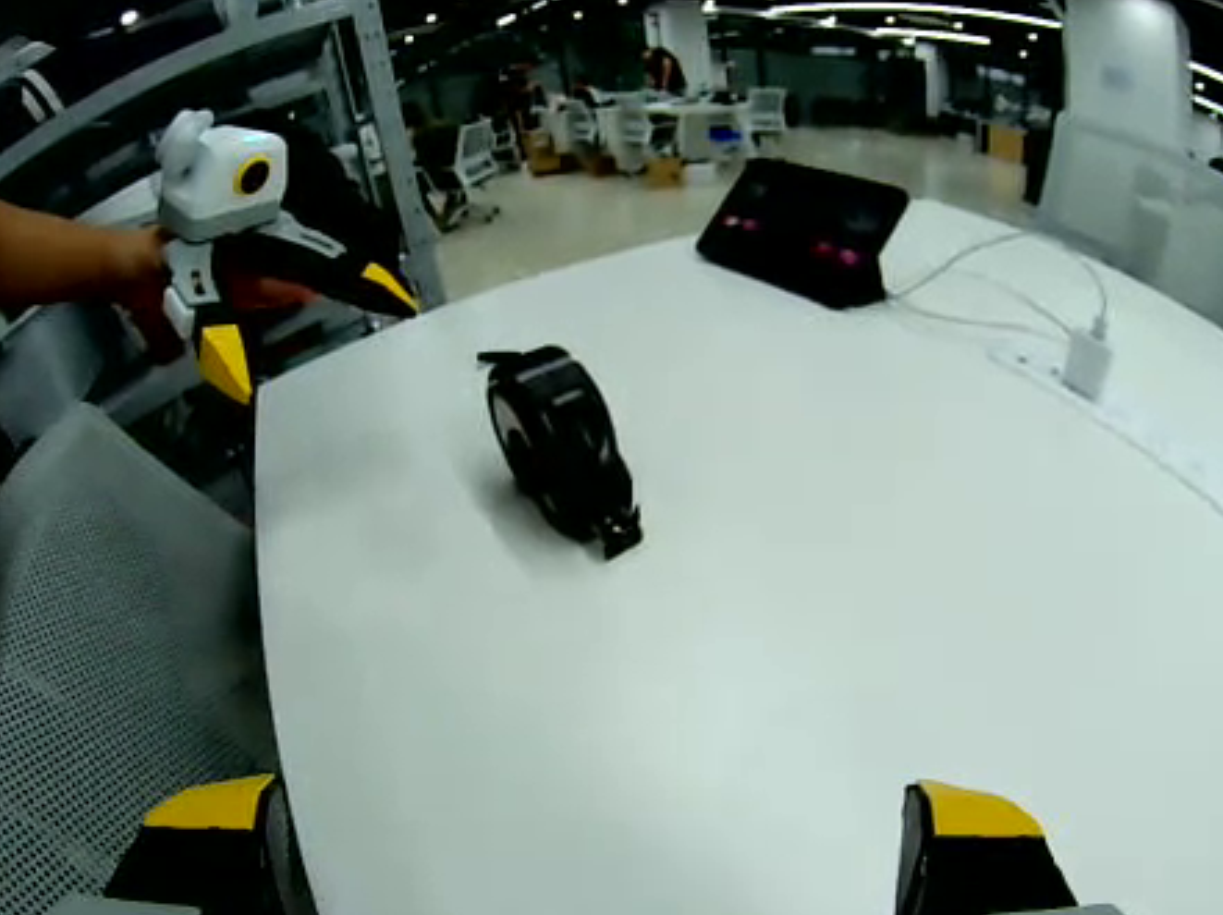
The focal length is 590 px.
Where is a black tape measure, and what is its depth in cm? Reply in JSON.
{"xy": [547, 408], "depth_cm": 28.0}
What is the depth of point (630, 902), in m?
0.16
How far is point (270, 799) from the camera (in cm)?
8.8
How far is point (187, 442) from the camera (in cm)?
141.8
